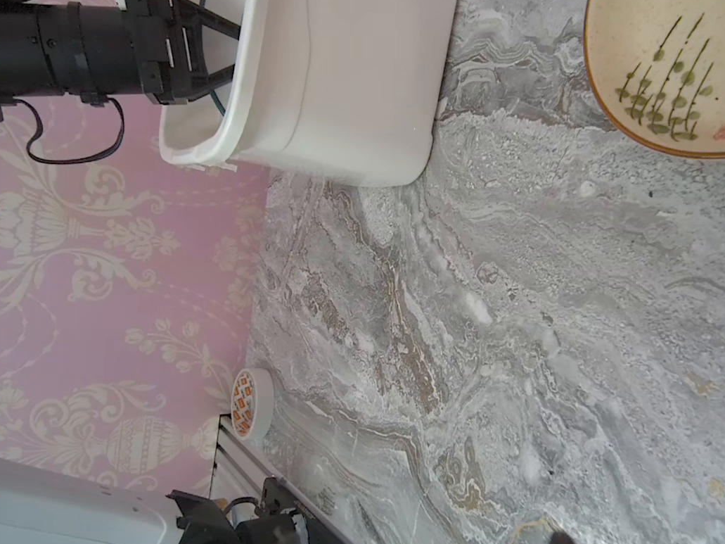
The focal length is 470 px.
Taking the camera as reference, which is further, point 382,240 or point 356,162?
point 382,240

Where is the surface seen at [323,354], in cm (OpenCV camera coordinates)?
(-4.1, 8.8, 54.4)

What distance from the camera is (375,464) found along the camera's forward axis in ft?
1.447

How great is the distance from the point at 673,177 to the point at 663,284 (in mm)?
56

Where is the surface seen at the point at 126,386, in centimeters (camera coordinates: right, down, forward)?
(-33.7, 15.8, 73.1)

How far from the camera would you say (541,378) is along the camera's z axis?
0.301 m

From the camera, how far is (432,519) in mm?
369

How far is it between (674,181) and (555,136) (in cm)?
8.9

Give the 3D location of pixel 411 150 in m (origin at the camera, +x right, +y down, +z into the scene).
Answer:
(0.046, -0.097, 0.413)

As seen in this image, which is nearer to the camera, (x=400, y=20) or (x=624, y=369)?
(x=624, y=369)

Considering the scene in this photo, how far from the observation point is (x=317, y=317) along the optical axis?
56.6 centimetres

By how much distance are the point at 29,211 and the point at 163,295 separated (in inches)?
7.26

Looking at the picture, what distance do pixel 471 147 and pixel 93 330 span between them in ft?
1.916

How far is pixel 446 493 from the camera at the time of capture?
1.180 feet

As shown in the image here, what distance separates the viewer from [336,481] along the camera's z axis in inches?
19.37

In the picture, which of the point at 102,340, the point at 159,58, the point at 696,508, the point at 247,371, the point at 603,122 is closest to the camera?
the point at 696,508

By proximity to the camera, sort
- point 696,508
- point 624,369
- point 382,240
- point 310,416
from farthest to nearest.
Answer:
point 310,416 > point 382,240 > point 624,369 > point 696,508

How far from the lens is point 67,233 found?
26.81 inches

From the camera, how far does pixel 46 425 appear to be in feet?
2.244

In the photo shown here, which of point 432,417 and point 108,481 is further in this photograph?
point 108,481

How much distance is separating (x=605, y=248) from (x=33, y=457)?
74.9cm

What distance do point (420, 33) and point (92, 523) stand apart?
45.7 cm

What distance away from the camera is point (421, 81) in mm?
405
